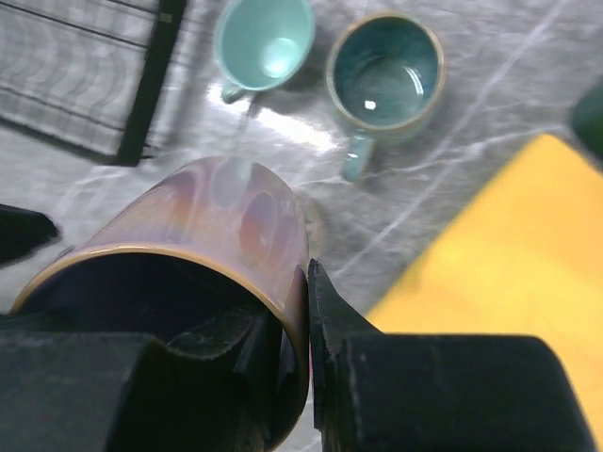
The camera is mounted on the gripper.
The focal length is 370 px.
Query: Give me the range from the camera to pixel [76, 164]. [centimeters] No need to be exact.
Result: 44cm
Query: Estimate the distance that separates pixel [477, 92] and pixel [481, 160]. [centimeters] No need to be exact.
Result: 7cm
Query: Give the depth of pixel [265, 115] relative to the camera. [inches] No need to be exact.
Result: 16in
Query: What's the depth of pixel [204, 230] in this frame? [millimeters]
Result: 104mm
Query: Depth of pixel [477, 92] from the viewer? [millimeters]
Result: 358mm
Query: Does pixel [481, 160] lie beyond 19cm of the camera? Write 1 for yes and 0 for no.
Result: 1
